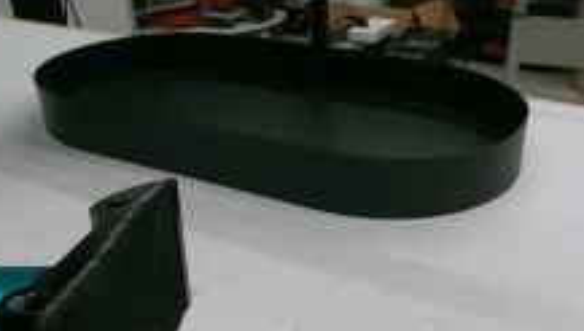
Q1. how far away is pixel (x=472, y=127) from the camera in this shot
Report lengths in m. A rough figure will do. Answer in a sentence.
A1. It's roughly 0.3 m from the lens.

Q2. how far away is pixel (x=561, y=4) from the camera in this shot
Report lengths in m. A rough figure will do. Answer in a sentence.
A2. It's roughly 2.5 m from the lens.

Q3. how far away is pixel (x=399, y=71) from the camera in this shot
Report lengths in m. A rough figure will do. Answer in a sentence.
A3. It's roughly 0.4 m from the lens.

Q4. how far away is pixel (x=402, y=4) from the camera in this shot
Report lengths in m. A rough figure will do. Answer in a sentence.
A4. It's roughly 2.8 m from the lens.

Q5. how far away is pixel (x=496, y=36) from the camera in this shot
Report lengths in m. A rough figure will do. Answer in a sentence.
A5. It's roughly 2.8 m from the lens.

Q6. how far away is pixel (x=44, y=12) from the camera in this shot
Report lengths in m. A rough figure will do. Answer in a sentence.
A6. It's roughly 1.3 m from the lens.

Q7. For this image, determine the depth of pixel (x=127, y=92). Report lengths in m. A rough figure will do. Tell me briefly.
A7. About 0.4 m.

